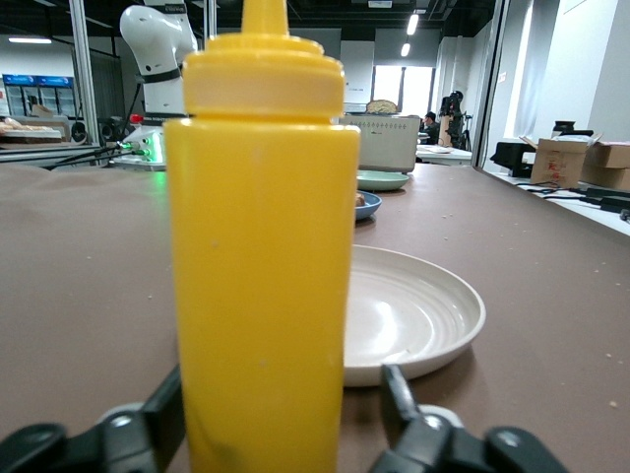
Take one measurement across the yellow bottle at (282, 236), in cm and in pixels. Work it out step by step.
Actual size: about 4.1 cm
Endpoints: (172, 236), (351, 236)
Size in pixels = 351 - 172 = 179 px
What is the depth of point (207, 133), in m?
0.07
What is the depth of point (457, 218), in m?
0.64
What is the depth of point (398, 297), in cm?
30.4
